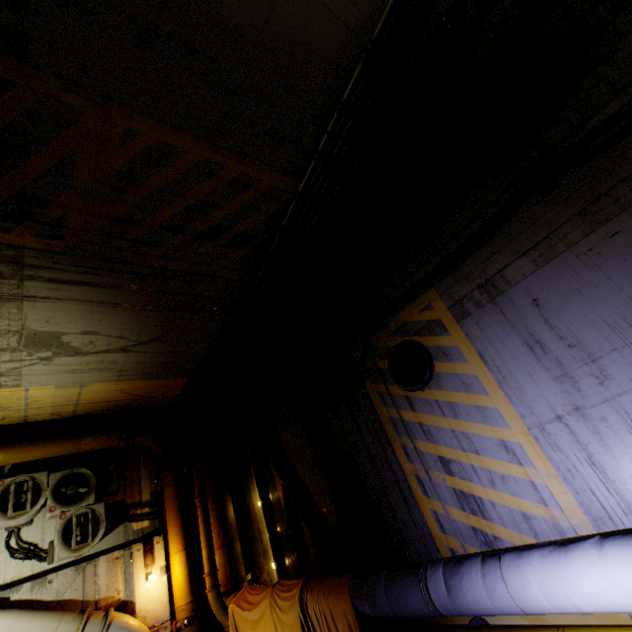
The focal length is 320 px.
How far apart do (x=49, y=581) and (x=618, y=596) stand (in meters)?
8.83

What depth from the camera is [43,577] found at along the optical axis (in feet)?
20.0

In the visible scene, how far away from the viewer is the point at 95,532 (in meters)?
6.73

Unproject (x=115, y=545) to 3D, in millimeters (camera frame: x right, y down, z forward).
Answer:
(-4531, 5177, 7125)

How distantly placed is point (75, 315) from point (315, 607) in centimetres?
583

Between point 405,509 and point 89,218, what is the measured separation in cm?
615

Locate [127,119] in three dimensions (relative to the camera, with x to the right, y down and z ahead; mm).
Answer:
(-1865, -1943, 3133)

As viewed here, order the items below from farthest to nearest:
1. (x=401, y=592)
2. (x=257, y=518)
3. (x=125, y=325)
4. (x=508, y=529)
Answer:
(x=257, y=518), (x=125, y=325), (x=508, y=529), (x=401, y=592)

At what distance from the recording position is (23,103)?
277 cm

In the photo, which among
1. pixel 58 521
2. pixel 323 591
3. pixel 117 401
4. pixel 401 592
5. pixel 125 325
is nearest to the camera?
pixel 401 592

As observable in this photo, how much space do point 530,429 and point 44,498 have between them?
8.94 m

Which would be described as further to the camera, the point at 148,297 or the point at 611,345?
the point at 148,297

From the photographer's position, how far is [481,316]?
444 centimetres

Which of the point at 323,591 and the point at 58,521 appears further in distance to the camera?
the point at 58,521

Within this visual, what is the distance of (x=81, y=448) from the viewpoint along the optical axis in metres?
7.35

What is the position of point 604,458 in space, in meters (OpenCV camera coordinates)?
(3.09, 1.53, 3.38)

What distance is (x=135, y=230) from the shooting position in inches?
164

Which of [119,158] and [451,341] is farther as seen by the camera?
[451,341]

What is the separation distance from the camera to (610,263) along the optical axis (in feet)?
11.3

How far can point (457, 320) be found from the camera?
4.69 m

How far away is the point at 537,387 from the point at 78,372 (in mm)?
7886

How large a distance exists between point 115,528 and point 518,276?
9620mm

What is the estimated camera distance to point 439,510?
4.70 m
